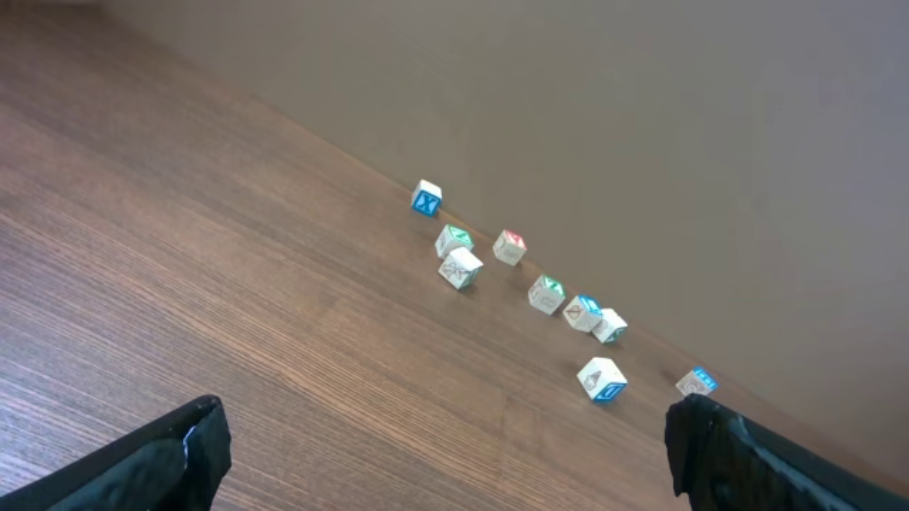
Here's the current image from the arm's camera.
Seen from the wrist camera, the pale cube near 459,268 is offset from the fingertips by 0.3 cm to the right.
Only counting the approach direction, the pale cube near 459,268 is forward of the fingertip plane by 35.1 cm.
To line the gripper up with the blue-faced cube near 601,376, it needs to move 14.1 cm to the right.
